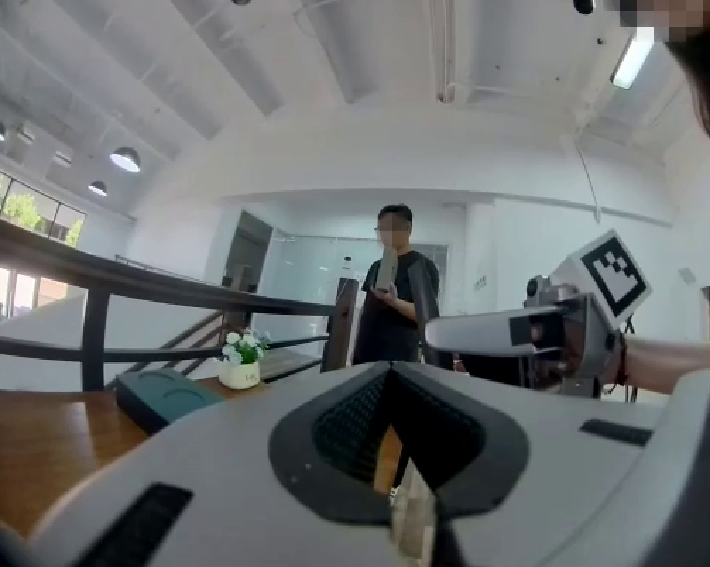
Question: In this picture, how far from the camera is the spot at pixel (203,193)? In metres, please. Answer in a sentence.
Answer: The camera is 2.90 m from the spot at pixel (203,193).

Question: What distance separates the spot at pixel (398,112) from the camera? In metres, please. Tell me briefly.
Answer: Around 1.99 m.

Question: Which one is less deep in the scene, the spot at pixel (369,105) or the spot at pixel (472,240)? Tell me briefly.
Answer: The spot at pixel (369,105), by the look of it.

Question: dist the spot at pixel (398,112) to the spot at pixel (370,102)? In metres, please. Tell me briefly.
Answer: Estimated: 0.48 m.

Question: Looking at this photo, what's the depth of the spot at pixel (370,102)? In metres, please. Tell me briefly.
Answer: Around 2.16 m.

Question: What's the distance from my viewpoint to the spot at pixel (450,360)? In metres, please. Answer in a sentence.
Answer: It's 0.15 m away.

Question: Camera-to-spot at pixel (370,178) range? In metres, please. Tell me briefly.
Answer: Approximately 1.93 m.

